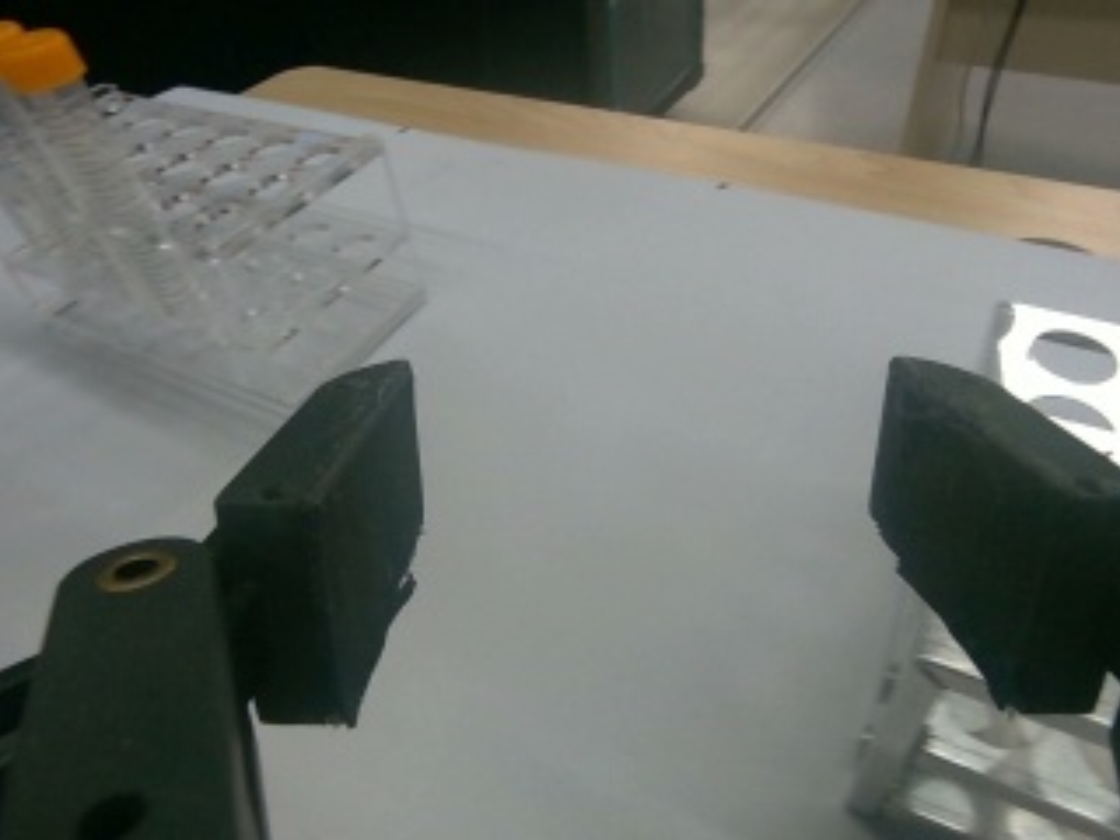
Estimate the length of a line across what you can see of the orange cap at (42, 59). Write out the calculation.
Actual size: about 2.2 cm
Endpoints: (1, 75), (73, 48)
Size in pixels = sqrt((73 - 1)^2 + (75 - 48)^2) = 77 px
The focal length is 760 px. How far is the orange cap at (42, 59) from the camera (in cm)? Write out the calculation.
Depth = focal length * actual size / size in pixels = 760 * 2.2 / 77 = 21.7 cm
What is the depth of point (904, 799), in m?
0.16
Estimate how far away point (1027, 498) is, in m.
0.07
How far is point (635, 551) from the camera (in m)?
0.23
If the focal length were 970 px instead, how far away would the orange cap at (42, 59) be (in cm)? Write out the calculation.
Depth = focal length * actual size / size in pixels = 970 * 2.2 / 77 = 27.7 cm
